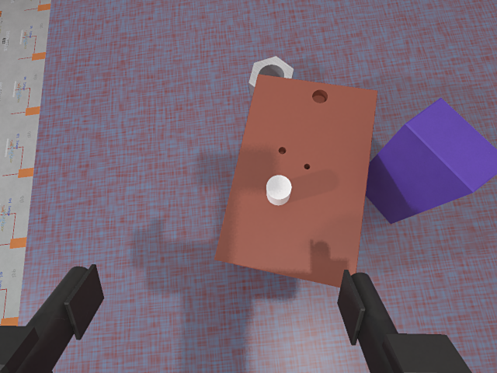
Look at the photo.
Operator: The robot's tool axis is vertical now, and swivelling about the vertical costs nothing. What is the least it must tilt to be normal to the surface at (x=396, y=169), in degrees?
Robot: 90°
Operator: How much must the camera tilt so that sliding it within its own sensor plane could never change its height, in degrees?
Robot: 16°
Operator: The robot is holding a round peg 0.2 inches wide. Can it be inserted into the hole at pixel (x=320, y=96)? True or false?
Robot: true
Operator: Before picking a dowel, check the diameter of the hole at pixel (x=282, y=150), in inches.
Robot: 0.2 inches
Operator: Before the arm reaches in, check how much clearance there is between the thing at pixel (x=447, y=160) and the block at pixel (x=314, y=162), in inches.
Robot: 0.2 inches
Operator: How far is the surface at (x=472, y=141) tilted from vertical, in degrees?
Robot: 90°
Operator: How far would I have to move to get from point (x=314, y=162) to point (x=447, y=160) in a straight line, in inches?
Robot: 3.0 inches
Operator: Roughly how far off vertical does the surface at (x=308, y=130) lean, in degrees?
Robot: 90°
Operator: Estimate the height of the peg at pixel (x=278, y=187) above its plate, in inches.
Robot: 0.7 inches
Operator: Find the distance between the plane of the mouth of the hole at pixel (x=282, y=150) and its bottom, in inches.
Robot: 0.3 inches
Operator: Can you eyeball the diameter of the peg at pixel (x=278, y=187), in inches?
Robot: 0.6 inches
